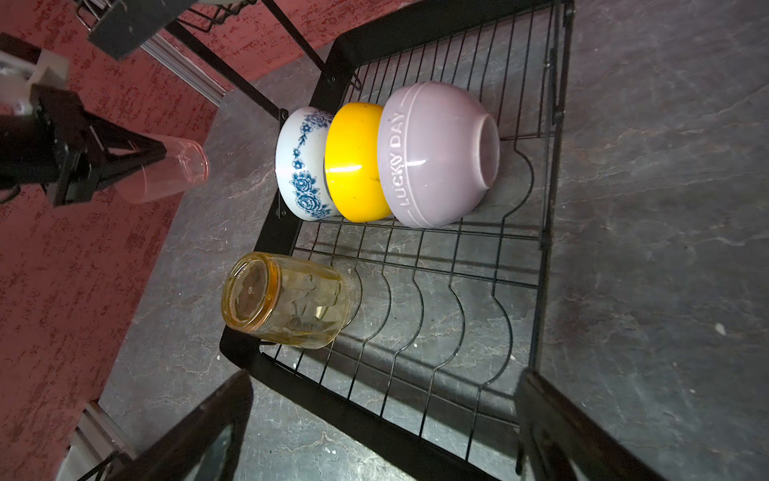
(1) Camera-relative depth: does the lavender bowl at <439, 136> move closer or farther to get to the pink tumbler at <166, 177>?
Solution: farther
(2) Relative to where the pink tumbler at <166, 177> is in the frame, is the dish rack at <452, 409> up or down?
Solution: down
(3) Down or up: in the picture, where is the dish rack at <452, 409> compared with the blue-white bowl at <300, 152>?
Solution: down
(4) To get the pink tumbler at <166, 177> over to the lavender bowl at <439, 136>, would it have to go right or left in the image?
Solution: right
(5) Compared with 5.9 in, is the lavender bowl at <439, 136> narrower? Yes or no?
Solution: Yes.
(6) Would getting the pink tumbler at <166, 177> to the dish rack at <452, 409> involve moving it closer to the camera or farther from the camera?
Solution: closer
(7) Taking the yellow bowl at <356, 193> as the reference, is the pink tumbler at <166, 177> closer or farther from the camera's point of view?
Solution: farther
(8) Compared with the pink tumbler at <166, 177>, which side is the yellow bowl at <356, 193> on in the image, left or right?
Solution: right
